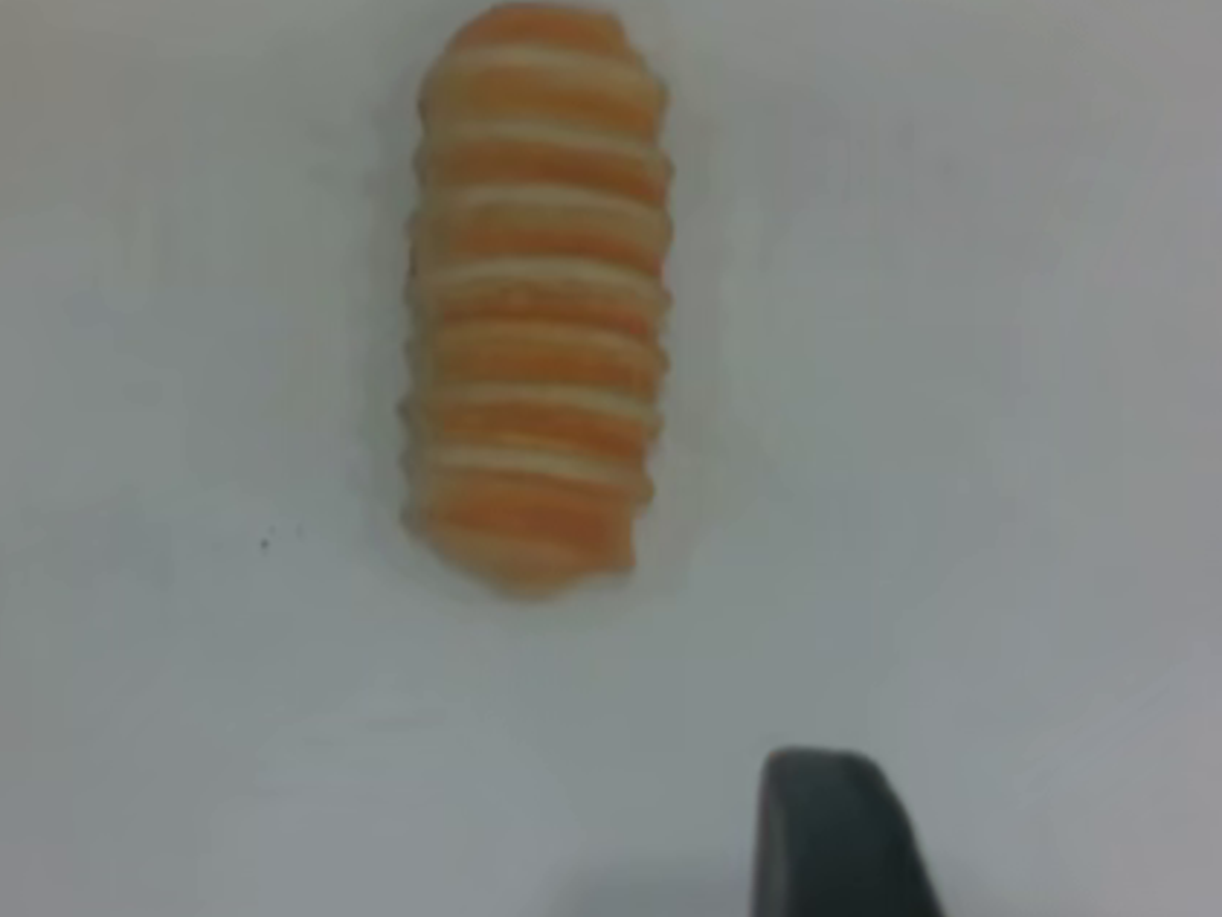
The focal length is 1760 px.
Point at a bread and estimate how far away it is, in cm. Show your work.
Position in the image: (529, 297)
Endpoints: (533, 593), (543, 4)
Span in pixels = sqrt((543 - 533)**2 + (593 - 4)**2) = 589 px
True span ~ 14.5 cm
Distance from the camera = focal length * true span / span in pixels = 1760 * 14.5 / 589 = 43.3 cm
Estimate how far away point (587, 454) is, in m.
0.398
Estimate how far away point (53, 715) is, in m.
0.421
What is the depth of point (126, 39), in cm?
46.6
